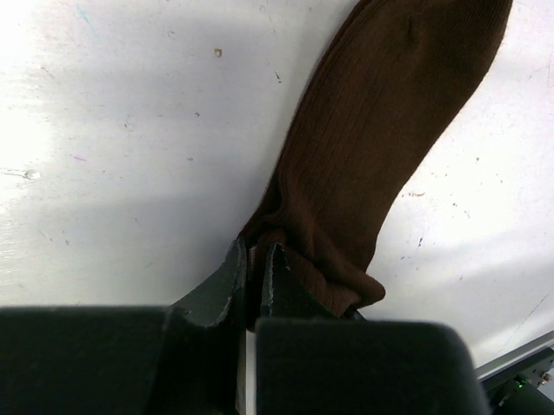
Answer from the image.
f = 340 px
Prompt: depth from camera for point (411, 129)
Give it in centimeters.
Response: About 17 centimeters.

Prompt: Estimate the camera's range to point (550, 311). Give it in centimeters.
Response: About 39 centimeters.

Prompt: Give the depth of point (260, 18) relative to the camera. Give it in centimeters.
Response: About 12 centimeters.

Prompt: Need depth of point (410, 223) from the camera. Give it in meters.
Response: About 0.21 meters.

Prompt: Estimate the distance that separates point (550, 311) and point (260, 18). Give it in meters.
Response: About 0.46 meters.

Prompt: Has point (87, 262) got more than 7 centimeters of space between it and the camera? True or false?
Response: True.

